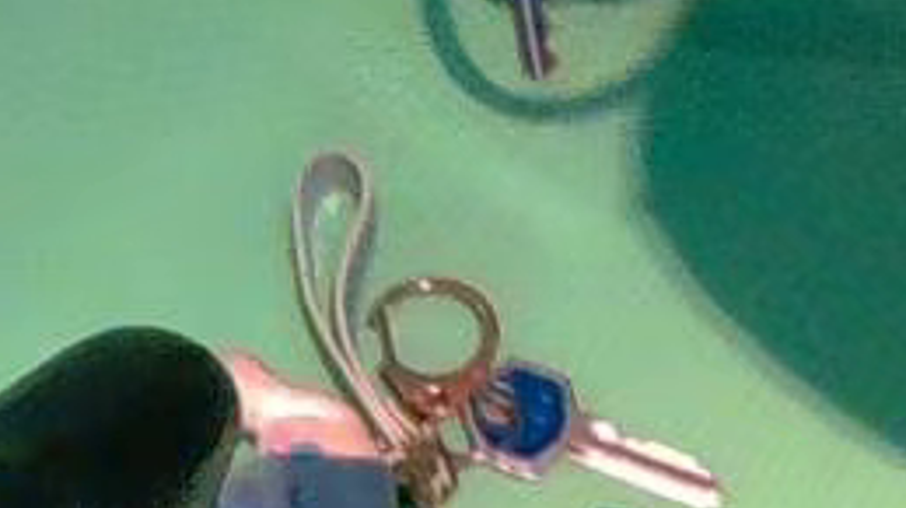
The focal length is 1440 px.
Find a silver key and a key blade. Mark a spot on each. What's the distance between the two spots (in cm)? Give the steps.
Silver key: pixel (526, 425), depth ≈ 24.3 cm
Key blade: pixel (659, 471), depth ≈ 24.1 cm
Gap in the image plane ≈ 2.4 cm
Depth gap = 24.3 − 24.1 = 0.2 cm
Straight-line distance = √(gap in the image plane² + depth gap²) = √(2.4² + 0.2²) = 2.4 cm
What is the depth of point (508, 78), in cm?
27.6
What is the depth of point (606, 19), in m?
0.283
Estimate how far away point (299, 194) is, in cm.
26.1
